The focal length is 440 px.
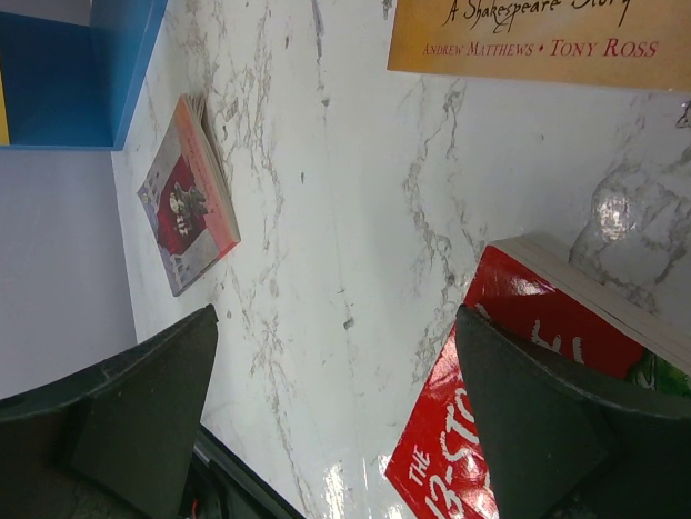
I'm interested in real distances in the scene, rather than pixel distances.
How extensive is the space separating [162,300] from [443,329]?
17.73 inches

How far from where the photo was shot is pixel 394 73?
188 mm

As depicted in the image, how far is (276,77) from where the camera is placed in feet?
0.865

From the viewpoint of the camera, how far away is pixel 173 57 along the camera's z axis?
401mm

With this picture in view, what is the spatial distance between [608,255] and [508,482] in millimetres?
72

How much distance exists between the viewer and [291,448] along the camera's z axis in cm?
31.4

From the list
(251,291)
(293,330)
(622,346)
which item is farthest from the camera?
(251,291)

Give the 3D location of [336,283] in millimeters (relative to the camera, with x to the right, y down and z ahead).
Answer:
(-5, 14, 243)

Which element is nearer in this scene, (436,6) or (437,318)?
(436,6)

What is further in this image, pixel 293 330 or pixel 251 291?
pixel 251 291

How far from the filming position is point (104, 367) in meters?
0.094

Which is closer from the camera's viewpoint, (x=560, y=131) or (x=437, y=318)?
(x=560, y=131)

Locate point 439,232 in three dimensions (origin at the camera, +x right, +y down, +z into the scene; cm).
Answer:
(3.9, -1.1, 18.0)

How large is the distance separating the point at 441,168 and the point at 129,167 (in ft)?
1.807

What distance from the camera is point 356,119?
0.211m

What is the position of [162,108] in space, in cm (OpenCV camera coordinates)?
(-19.1, -15.8, 44.8)

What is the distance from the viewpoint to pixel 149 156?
509 mm

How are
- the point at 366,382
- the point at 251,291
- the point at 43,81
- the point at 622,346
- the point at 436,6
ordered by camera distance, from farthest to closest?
the point at 43,81 → the point at 251,291 → the point at 366,382 → the point at 436,6 → the point at 622,346

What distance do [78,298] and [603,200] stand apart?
770 millimetres

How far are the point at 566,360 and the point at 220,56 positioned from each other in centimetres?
32.0

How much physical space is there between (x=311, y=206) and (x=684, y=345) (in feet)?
0.601

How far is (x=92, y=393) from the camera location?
79mm

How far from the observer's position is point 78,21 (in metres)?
0.688
